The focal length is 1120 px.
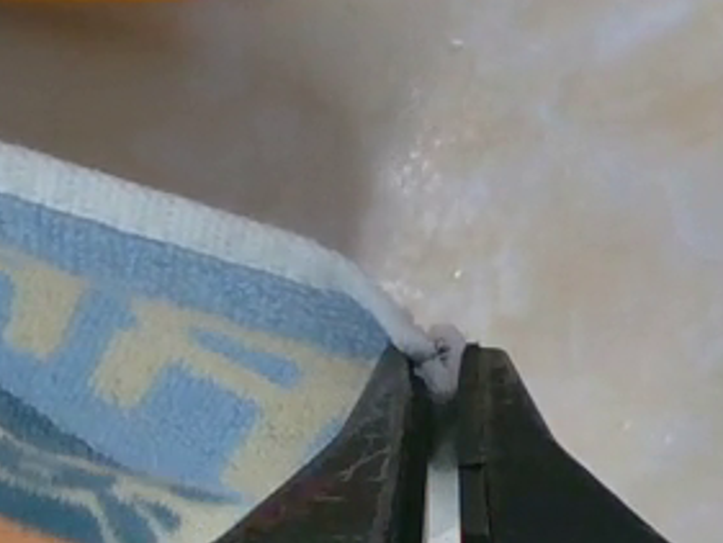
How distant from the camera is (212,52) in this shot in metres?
0.222

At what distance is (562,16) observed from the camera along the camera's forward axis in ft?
0.738

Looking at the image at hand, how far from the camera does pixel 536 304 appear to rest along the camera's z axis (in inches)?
9.51

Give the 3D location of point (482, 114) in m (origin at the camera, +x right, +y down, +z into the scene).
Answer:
(0.026, -0.033, 0.229)

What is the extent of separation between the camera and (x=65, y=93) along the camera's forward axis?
222 millimetres

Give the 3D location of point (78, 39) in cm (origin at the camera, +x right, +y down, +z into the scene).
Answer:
(-5.4, -4.5, 21.9)

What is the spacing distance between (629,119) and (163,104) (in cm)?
9.6

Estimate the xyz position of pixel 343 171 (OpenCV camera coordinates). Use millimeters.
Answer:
(-3, -21, 230)

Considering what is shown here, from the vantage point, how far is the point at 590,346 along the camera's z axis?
0.245m

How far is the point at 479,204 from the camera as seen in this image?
0.235m

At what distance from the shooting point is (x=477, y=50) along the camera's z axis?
0.226 metres

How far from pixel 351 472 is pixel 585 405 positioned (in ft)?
0.515

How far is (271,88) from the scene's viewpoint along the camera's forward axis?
224 millimetres

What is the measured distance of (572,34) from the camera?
0.226m
